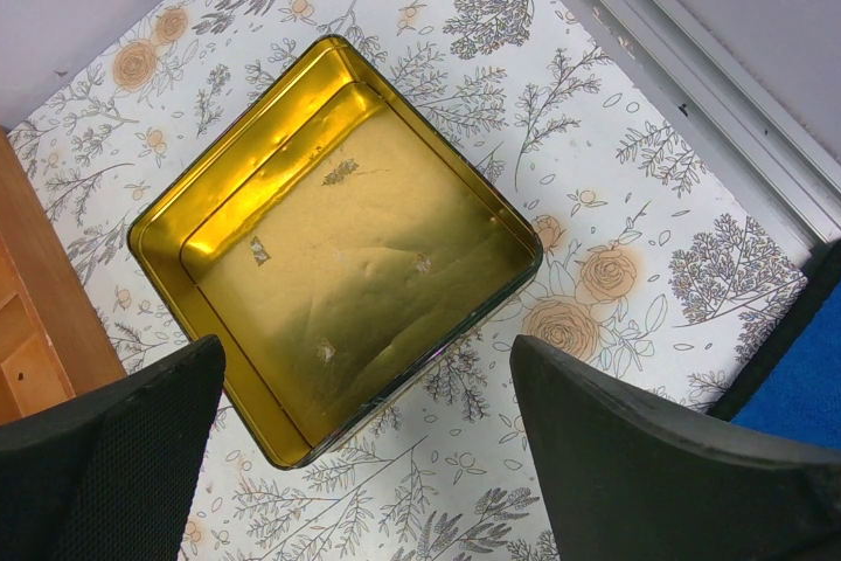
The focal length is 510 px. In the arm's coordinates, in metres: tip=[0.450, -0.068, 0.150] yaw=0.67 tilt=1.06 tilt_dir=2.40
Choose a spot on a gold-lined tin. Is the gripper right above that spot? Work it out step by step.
Gold-lined tin: pixel (331, 246)
Spot straight below the gripper: (426, 356)
Error right in the image: about -0.066 m
Error up in the image: about 0.069 m
Image right, in the arm's axes = (cos(yaw), sin(yaw)) = (cos(0.67), sin(0.67)) = (0.784, 0.621)
Image up, in the arm's axes = (-sin(yaw), cos(yaw)) = (-0.621, 0.784)
Move = error right * image right + error up * image up = -0.066 * (0.784, 0.621) + 0.069 * (-0.621, 0.784) = (-0.095, 0.013) m
Goal = tip + move = (0.450, -0.068) + (-0.095, 0.013) = (0.355, -0.055) m
Distance to move = sqrt((-0.095)^2 + 0.013^2) = 0.096 m
Lined up (within 0.02 m)? 0.096 >= 0.02, so no
